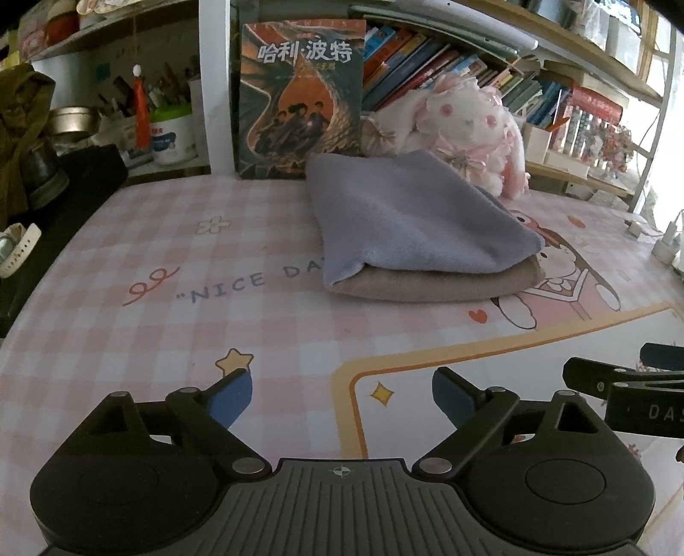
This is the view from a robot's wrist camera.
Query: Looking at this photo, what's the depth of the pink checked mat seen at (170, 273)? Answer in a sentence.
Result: Measured from the camera, the pink checked mat seen at (170, 273) is 257 mm away.
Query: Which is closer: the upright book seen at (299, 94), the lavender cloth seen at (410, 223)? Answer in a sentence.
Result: Checking the upright book seen at (299, 94) against the lavender cloth seen at (410, 223), the one with less depth is the lavender cloth.
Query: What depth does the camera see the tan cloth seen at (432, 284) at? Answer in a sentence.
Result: The tan cloth seen at (432, 284) appears at a camera distance of 236 mm.
